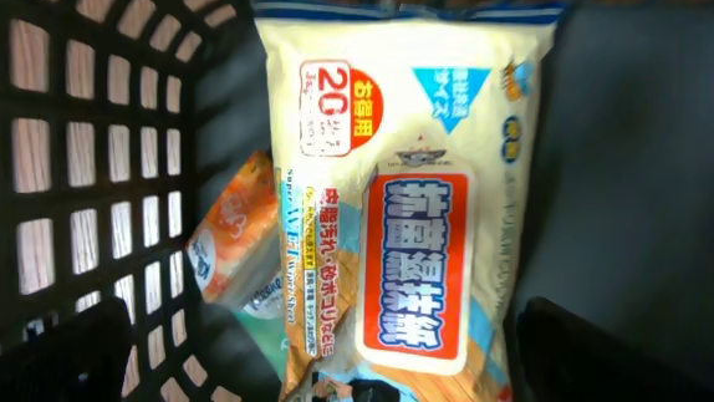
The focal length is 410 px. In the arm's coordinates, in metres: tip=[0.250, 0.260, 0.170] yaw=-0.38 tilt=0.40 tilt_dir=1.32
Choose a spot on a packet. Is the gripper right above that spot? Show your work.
Packet: at (404, 90)
Where the gripper would land: (327, 247)
Error right in the image ≈ 0.031 m
Error up in the image ≈ 0.065 m
Image right, in the arm's axes = (cos(yaw), sin(yaw)) = (cos(-0.38), sin(-0.38)) = (0.929, -0.371)
Image up, in the arm's axes = (-sin(yaw), cos(yaw)) = (0.371, 0.929)
Move = error right * image right + error up * image up = 0.031 * (0.929, -0.371) + 0.065 * (0.371, 0.929) = (0.053, 0.049) m
Goal = tip + move = (0.250, 0.260) + (0.053, 0.049) = (0.303, 0.309) m
Distance to move = sqrt(0.053^2 + 0.049^2) = 0.072 m
Lined up (within 0.02 m)? 0.072 >= 0.02, so no
